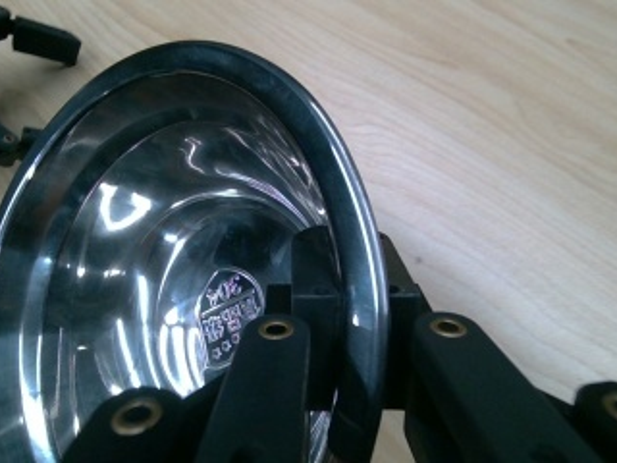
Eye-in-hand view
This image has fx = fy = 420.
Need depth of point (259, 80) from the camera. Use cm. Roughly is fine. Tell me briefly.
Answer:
That's 9 cm.
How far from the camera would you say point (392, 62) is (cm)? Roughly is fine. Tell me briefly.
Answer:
The camera is 28 cm from point (392, 62).
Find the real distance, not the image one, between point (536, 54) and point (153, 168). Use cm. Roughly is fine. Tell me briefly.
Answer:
Just about 25 cm.
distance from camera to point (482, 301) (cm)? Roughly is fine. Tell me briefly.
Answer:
21 cm or so.
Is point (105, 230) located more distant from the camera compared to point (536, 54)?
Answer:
No.
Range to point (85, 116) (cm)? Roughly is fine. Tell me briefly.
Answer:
The camera is 14 cm from point (85, 116).
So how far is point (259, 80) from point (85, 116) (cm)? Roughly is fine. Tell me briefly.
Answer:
Somewhere around 8 cm.
